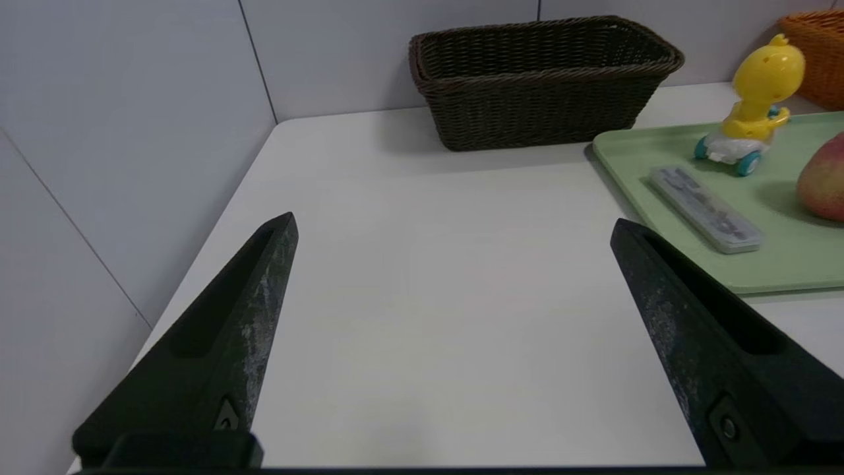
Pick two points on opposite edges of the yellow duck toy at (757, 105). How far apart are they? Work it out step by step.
True size ≈ 5.8 cm
Edge pixels: (737, 95), (787, 122)
Apparent size = √((787 − 737)² + (122 − 95)²) = 57 px
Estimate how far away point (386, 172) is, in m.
0.512
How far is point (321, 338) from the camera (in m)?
0.324
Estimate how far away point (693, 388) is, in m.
0.087
